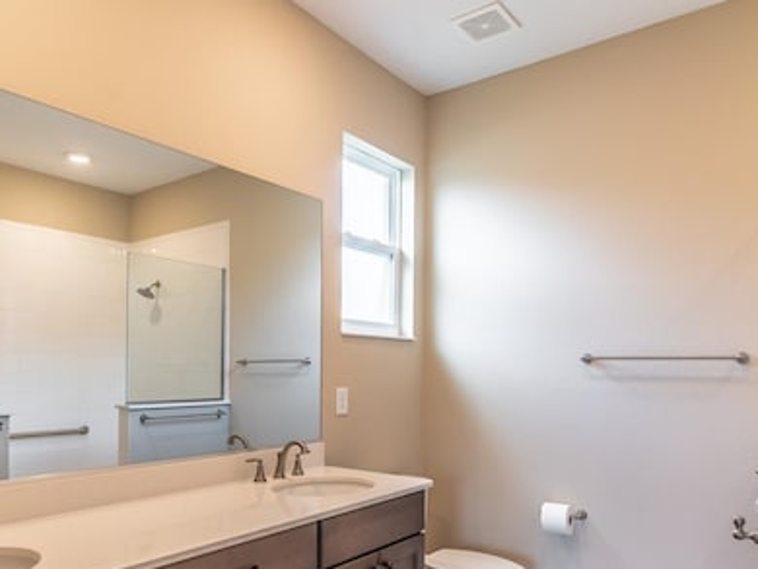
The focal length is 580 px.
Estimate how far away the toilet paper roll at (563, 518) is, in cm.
258.2
